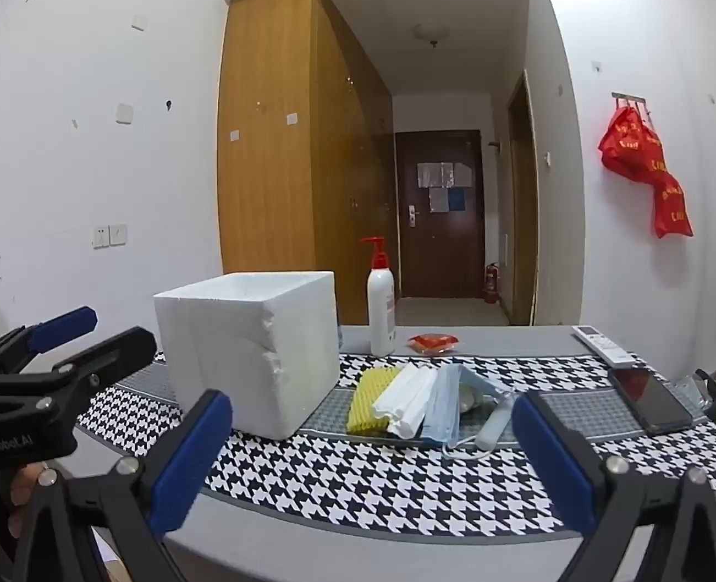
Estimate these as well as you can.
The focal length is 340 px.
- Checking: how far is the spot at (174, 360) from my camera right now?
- 365 mm
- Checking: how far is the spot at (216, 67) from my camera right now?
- 1540 mm
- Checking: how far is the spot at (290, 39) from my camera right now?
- 1447 mm
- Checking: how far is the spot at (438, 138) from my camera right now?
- 3685 mm
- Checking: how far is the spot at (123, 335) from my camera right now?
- 122 mm
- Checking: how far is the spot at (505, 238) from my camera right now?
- 3175 mm
